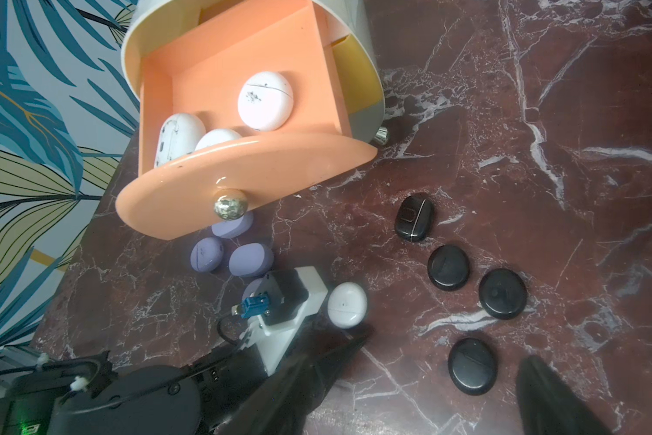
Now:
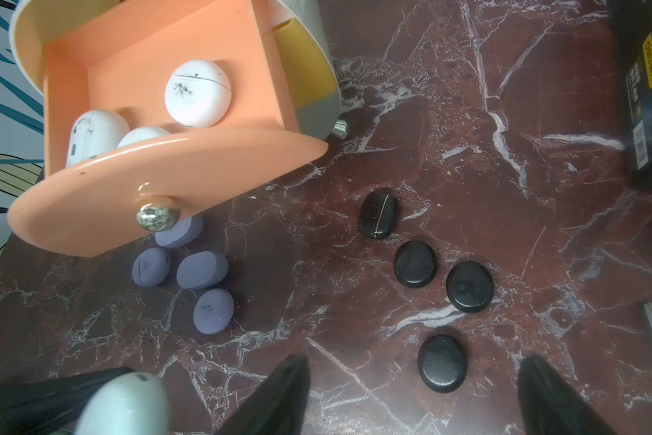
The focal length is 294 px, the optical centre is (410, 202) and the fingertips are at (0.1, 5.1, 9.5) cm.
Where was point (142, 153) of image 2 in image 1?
[227, 151]
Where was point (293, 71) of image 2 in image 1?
[345, 81]
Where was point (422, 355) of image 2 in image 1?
[452, 357]
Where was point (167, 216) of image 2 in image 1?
[238, 207]
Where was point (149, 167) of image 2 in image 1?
[230, 164]
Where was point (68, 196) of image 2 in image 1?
[166, 185]
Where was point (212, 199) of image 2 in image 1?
[273, 195]
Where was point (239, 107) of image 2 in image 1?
[299, 114]
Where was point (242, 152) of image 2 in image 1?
[306, 153]
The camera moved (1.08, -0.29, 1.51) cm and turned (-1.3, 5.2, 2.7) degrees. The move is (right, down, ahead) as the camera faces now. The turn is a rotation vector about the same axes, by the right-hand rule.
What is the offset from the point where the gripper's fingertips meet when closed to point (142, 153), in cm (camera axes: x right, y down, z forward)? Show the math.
In image 1: (227, 151)
Lens distortion: small
Corrected for the turn = (227, 151) rotated by (1.3, -5.2, -2.7) degrees = (184, 151)
Shift in x = 184 − 142 = 42 px
Pixels from centre = 184 − 410 = -226 px
Depth = (focal length × move right − pixels from centre × move ahead) / shift = (294 × 1.08 − (-226) × 1.51) / 42 = (317.52 − (-341.26)) / 42 = 658.78 / 42 = 15.7 cm
Right of the camera ≈ -14.4 cm
Down from the camera ≈ -2.4 cm
Offset = (right, down, depth) − fingertips = (-14.4, -2.4, 15.7) − (0.1, 5.1, 9.5) = (-14.5, -7.5, 6.2) cm
Is that point where the fingertips would close? no
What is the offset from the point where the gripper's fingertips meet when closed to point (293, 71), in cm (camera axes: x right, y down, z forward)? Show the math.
In image 1: (345, 81)
Lens distortion: small
Corrected for the turn = (345, 81) rotated by (1.3, -5.2, -2.7) degrees = (310, 74)
Shift in x = 310 − 293 = 17 px
Pixels from centre = 310 − 410 = -100 px
Depth = (focal length × move right − pixels from centre × move ahead) / shift = (294 × 1.08 − (-100) × 1.51) / 17 = (317.52 − (-151)) / 17 = 468.52 / 17 = 27.6 cm
Right of the camera ≈ -11.0 cm
Down from the camera ≈ -11.4 cm
Offset = (right, down, depth) − fingertips = (-11.0, -11.4, 27.6) − (0.1, 5.1, 9.5) = (-11.1, -16.5, 18.1) cm
Is that point where the fingertips would close? no
